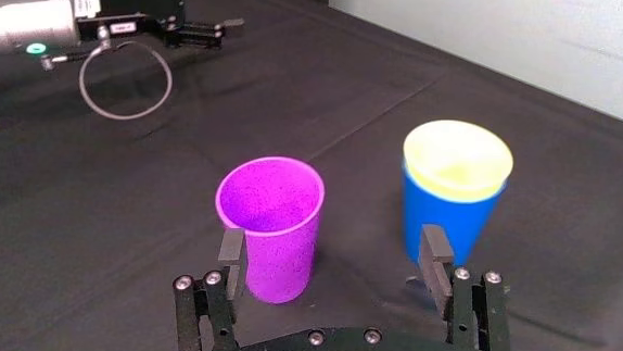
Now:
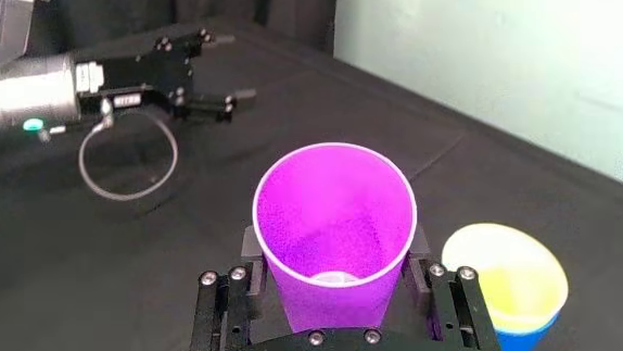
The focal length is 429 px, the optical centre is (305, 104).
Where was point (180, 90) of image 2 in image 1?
[172, 18]
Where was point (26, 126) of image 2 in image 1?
[30, 49]
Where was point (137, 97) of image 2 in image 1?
[132, 24]
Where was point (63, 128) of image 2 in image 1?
[65, 58]
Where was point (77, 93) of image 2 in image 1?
[76, 19]
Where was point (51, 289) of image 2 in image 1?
[59, 196]
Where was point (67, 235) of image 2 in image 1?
[72, 154]
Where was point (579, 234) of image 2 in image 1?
[545, 150]
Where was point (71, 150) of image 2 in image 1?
[73, 86]
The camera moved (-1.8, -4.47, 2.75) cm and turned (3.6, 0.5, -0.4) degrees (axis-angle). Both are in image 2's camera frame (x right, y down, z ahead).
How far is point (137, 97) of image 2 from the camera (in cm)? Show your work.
In image 1: (132, 24)
Lens distortion: small
Corrected for the turn = (132, 24) rotated by (-3.6, -0.5, 0.4) degrees = (130, 50)
Shift in y = 50 − 97 = -47 px
Pixels from centre = 50 − 104 = -54 px
Depth = (focal length × move down − pixels from centre × move ahead) ÷ shift = (429 × (-4.47) − (-54) × 2.75) ÷ (-47) = (-1917.63 − (-148.5)) ÷ (-47) = -1769.13 ÷ (-47) = 37.6 cm
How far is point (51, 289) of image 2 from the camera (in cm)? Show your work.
In image 1: (59, 196)
Lens distortion: small
Corrected for the turn = (59, 196) rotated by (-3.6, -0.5, 0.4) degrees = (49, 223)
Shift in y = 223 − 289 = -66 px
Pixels from centre = 223 − 104 = 119 px
Depth = (focal length × move down − pixels from centre × move ahead) ÷ shift = (429 × (-4.47) − 119 × 2.75) ÷ (-66) = (-1917.63 − 327.25) ÷ (-66) = -2244.88 ÷ (-66) = 34.0 cm
